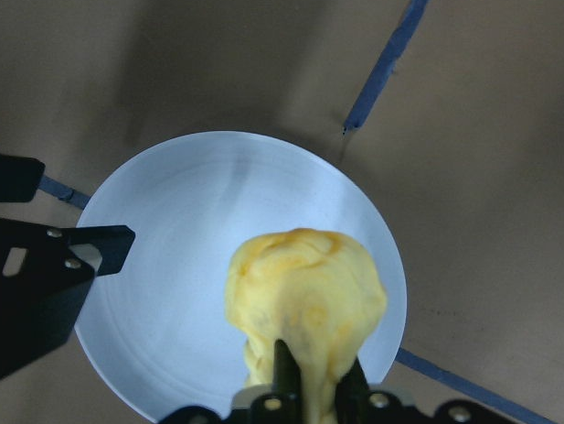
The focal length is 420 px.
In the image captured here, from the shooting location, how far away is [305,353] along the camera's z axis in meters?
0.14

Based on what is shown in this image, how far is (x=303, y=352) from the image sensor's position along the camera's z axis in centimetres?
14.6

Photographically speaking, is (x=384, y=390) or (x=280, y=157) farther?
(x=280, y=157)

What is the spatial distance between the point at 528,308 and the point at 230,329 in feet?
0.62

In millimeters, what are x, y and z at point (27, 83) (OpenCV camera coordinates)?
(-151, -76, 250)

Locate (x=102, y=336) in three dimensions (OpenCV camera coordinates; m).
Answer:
(-0.114, 0.079, 0.269)

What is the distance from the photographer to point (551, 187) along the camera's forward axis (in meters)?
0.24

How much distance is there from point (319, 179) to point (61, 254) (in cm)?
13.5

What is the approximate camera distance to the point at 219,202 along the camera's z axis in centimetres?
25.6

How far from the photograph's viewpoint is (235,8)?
0.23m

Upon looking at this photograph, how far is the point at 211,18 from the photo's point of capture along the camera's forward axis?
0.23 m

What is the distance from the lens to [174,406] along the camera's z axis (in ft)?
0.93

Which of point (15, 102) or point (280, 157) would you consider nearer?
point (280, 157)

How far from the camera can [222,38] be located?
235mm

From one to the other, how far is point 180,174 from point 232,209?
0.121ft

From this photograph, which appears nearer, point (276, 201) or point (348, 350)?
point (348, 350)

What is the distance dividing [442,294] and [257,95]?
0.545 feet

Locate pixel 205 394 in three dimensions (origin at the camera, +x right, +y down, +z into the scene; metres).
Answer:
(-0.052, 0.124, 0.289)

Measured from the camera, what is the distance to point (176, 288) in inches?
10.79

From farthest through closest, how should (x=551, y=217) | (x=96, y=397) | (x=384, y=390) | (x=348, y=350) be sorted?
(x=96, y=397) > (x=551, y=217) > (x=348, y=350) > (x=384, y=390)

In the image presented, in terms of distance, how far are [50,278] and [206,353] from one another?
0.17 m

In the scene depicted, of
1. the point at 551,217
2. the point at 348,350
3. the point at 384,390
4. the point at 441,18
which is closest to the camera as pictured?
the point at 384,390
